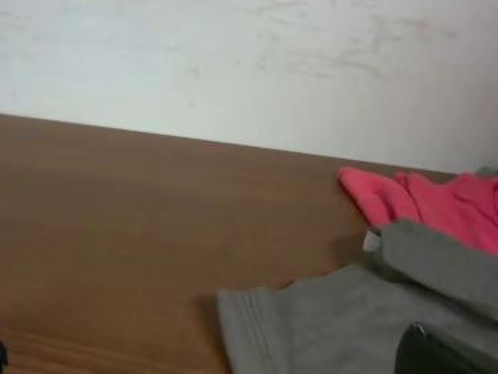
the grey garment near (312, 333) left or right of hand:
right
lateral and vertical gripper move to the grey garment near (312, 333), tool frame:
8.4 cm to the right / 16.2 cm down
